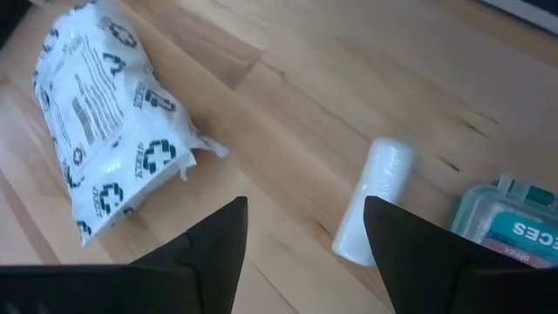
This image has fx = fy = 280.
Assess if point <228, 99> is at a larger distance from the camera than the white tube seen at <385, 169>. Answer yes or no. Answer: Yes
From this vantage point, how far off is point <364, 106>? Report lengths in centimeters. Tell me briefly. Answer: From the viewpoint of this photo, point <364, 106> is 19.7 centimeters away.
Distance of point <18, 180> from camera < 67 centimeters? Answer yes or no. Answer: Yes
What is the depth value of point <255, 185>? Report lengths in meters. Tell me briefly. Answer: The camera is separated from point <255, 185> by 0.212 meters.
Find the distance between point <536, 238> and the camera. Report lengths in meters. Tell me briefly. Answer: Point <536, 238> has a depth from the camera of 0.121 meters.
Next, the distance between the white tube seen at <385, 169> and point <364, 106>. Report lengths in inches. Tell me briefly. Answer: From the white tube seen at <385, 169> to point <364, 106> it is 2.1 inches.
